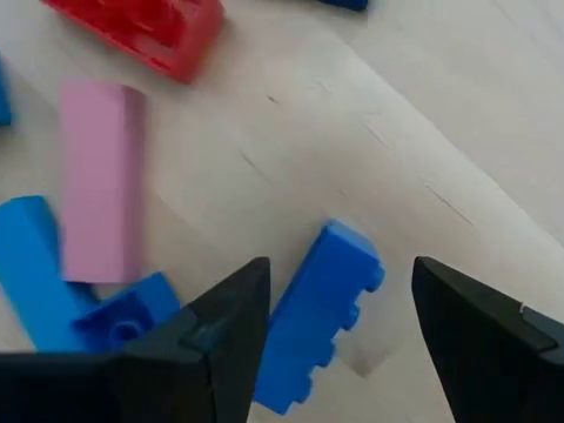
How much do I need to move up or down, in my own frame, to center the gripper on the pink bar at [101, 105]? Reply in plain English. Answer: A correction of 1.7in up.
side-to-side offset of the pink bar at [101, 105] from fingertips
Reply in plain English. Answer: About 3.4in left.
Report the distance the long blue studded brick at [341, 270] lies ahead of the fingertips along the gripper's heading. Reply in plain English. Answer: Approx. 0.8in.
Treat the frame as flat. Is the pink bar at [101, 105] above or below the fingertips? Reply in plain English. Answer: In the frame, the pink bar at [101, 105] is above the fingertips.
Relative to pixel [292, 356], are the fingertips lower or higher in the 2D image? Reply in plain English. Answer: The fingertips are higher in the 2D image.
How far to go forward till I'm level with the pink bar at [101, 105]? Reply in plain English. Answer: 1.9in ahead.
